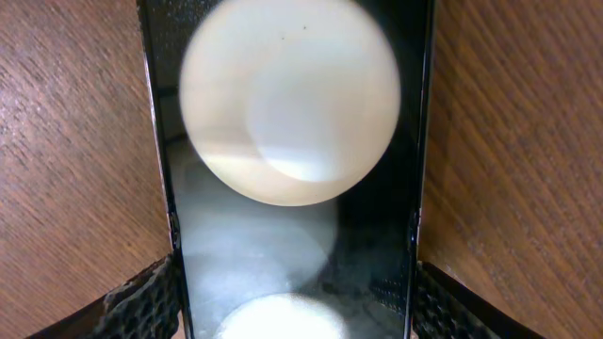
How distant is the phone located at (318, 258) from the gripper fingertips? Answer in a sentence.
Answer: It's 1.0 cm.
